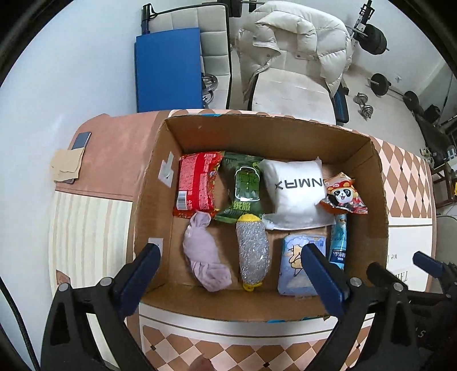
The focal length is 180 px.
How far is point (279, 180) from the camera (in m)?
0.243
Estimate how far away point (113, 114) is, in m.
0.532
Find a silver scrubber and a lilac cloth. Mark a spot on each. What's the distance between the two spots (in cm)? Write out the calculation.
Silver scrubber: pixel (253, 251), depth ≈ 22.2 cm
Lilac cloth: pixel (204, 251), depth ≈ 23.8 cm
Difference in the image plane ≈ 6.7 cm
Depth difference = 23.8 - 22.2 = 1.6 cm
Straight-line distance = √(difference in the image plane² + depth difference²) = √(6.7² + 1.6²) = 6.9 cm
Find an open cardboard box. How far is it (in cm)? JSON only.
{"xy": [380, 183], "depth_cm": 19.1}
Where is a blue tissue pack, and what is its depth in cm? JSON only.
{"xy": [294, 262], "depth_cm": 23.6}
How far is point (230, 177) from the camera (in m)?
0.276
